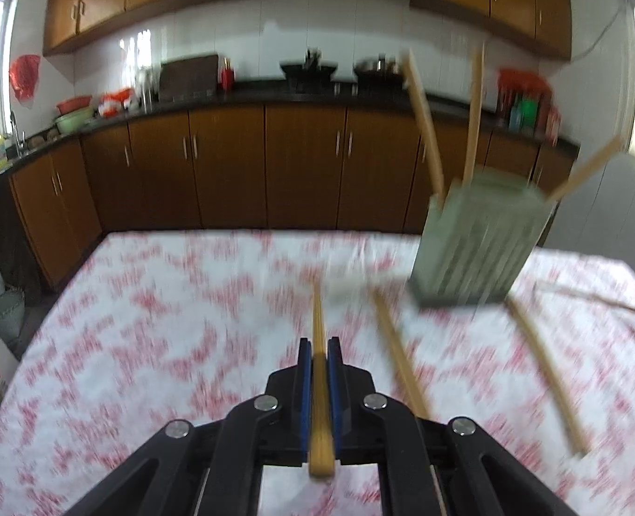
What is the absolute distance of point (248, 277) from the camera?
323 millimetres

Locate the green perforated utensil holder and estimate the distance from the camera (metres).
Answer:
(479, 243), 0.243 metres

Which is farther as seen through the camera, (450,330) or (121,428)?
(450,330)

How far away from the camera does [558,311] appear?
0.973ft

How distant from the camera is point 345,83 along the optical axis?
1.403 meters

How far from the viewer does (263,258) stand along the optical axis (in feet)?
1.164

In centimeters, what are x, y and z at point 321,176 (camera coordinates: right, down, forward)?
(2.1, -40.8, 138.9)

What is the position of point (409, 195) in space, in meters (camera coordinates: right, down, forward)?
(0.490, -0.339, 1.451)

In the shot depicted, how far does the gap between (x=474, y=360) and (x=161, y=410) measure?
0.286m

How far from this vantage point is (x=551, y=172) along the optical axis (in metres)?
1.297

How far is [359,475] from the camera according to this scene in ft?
0.505

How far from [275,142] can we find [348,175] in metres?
0.398

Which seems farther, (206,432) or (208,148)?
(208,148)

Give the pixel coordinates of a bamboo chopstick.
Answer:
[319, 326]

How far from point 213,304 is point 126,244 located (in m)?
0.213

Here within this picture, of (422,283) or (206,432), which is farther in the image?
(422,283)

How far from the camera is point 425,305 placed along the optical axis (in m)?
0.294

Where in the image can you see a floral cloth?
[157, 345]

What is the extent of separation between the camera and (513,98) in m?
1.424

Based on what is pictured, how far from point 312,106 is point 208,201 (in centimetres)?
73.0
